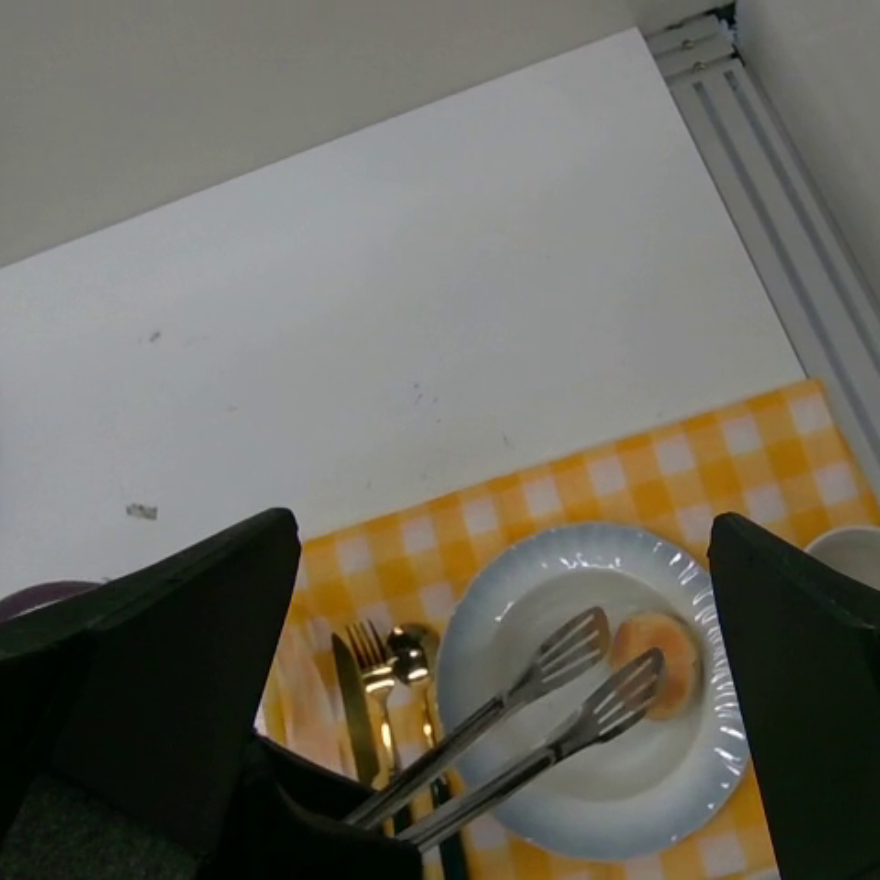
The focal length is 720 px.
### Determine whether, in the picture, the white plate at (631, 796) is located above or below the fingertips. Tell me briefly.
The white plate at (631, 796) appears below the fingertips in the picture.

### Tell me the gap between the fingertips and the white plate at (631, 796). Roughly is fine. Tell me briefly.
About 369 millimetres from the white plate at (631, 796).

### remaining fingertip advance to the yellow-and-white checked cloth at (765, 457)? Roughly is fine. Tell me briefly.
Approximately 238 millimetres.

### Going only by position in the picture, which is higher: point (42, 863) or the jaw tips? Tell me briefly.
The jaw tips are higher in the picture.

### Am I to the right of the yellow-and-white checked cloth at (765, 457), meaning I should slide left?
No

